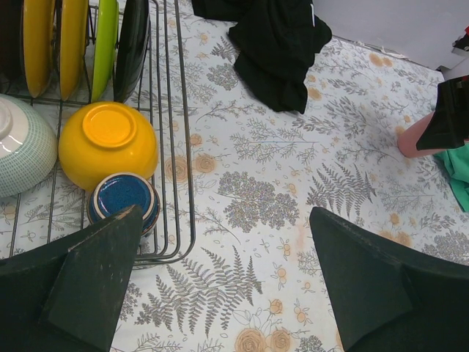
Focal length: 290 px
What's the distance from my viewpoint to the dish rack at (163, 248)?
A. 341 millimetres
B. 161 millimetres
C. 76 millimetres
A
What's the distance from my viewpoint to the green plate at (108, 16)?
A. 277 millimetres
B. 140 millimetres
A
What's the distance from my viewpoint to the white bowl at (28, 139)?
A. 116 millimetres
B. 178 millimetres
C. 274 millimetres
C
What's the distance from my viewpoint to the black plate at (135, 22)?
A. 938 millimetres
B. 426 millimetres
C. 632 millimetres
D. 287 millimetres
D
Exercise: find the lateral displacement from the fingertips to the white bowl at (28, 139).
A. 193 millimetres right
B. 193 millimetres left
B
